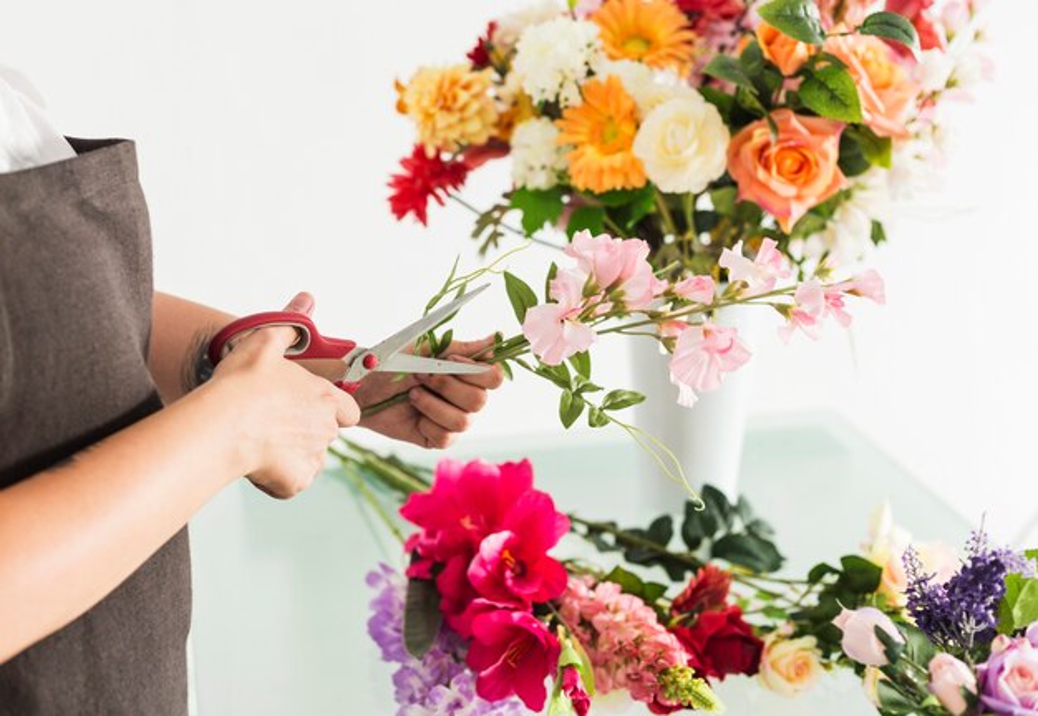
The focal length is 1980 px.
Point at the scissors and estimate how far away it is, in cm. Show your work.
Position in the image: (349, 348)
Edge pixels: (209, 342), (488, 368)
Size in pixels = sqrt((488 - 209)^2 + (368 - 342)^2) = 280 px
True size ≈ 18.7 cm
Distance = focal length * true size / size in pixels = 1980 * 18.7 / 280 = 132.2 cm
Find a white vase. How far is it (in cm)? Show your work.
Position in the image: (697, 423)
Edge pixels: (667, 511), (728, 307)
Size in pixels = sqrt((728 - 667)^2 + (511 - 307)^2) = 213 px
True size ≈ 19.6 cm
Distance = focal length * true size / size in pixels = 1980 * 19.6 / 213 = 182.2 cm
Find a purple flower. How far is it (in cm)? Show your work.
Position in the image: (962, 594)
Edge pixels: (919, 627), (1017, 552)
Size in pixels = sqrt((1017 - 919)^2 + (627 - 552)^2) = 123 px
True size ≈ 7.5 cm
Distance = focal length * true size / size in pixels = 1980 * 7.5 / 123 = 120.7 cm
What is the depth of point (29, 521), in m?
1.073
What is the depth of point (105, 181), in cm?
121.0
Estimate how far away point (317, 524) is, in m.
1.923
